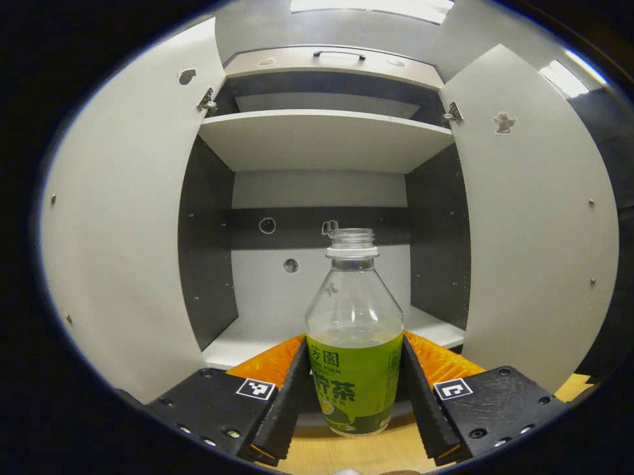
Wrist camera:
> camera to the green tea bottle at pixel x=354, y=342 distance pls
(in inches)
About 3.7 in from the camera.
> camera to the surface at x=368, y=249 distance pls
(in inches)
About 4.4 in from the camera.
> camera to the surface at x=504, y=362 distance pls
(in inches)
About 6.8 in from the camera.
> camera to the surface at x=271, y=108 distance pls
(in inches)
About 17.5 in from the camera.
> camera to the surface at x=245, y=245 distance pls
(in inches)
About 21.0 in from the camera.
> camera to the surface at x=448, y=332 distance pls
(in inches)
About 12.6 in from the camera.
